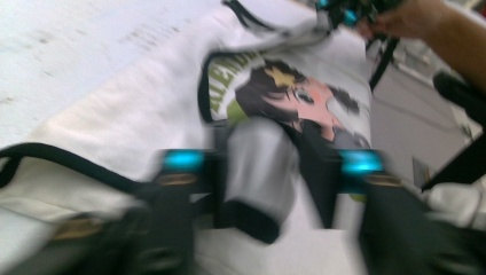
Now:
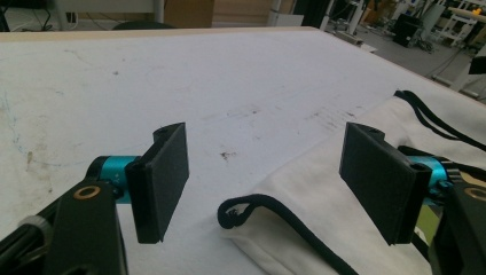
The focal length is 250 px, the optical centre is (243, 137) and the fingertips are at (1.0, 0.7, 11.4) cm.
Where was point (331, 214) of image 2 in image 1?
[136, 141]
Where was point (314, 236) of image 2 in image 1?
[105, 170]
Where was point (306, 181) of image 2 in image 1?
[101, 114]
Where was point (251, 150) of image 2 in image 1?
[37, 91]
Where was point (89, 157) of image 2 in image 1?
out of view
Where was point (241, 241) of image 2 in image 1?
[12, 203]
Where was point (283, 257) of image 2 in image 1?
[70, 201]
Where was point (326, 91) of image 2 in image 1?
[149, 4]
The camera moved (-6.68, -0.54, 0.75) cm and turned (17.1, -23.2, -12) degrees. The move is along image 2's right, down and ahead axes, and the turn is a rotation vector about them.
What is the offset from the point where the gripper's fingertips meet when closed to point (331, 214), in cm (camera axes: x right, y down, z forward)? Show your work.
In image 1: (136, 141)
Lens distortion: small
With the camera's turn undone = (136, 141) rotated by (-17.1, 23.2, 12) degrees = (235, 204)
Shift in x = 235 - 331 = -96 px
Pixels from centre = 235 - 243 = -8 px
Depth = (focal length × move right - pixels from centre × move ahead) / shift = (250 × (-6.68) - (-8) × 0.75) / (-96) = (-1670 - (-6)) / (-96) = -1664 / (-96) = 17.3 cm
Right of the camera = (x - centre x) × depth / focal length = (331 - 243) × 17.3 / 250 = 6.1 cm
Down from the camera = (y - centre y) × depth / focal length = (214 - 137) × 17.3 / 250 = 5.3 cm
Offset = (right, down, depth) - fingertips = (6.1, 5.3, 17.3) - (1.0, 0.7, 11.4) = (5.1, 4.6, 5.9) cm
If I closed now, would that point be between the fingertips? no
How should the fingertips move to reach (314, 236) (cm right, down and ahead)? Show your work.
In image 1: (105, 170)
Lens distortion: small
With the camera's turn undone = (105, 170) rotated by (-17.1, 23.2, 12) degrees = (202, 223)
Shift in x = 202 - 314 = -112 px
Pixels from centre = 202 - 243 = -41 px
Depth = (focal length × move right - pixels from centre × move ahead) / shift = (250 × (-6.68) - (-41) × 0.75) / (-112) = (-1670 - (-30.75)) / (-112) = -1639.25 / (-112) = 14.6 cm
Right of the camera = (x - centre x) × depth / focal length = (314 - 243) × 14.6 / 250 = 4.1 cm
Down from the camera = (y - centre y) × depth / focal length = (236 - 137) × 14.6 / 250 = 5.8 cm
Offset = (right, down, depth) - fingertips = (4.1, 5.8, 14.6) - (1.0, 0.7, 11.4) = (3.1, 5.1, 3.2) cm
If I closed now, would that point be between the fingertips? no
